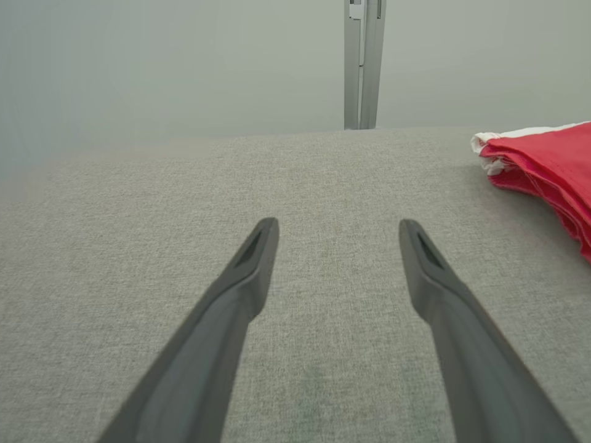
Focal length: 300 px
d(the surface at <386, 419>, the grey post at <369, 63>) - 0.66 meters
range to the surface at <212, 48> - 0.60 meters
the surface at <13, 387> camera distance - 0.16 meters
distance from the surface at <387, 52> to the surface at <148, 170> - 0.53 meters
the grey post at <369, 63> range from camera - 0.61 meters
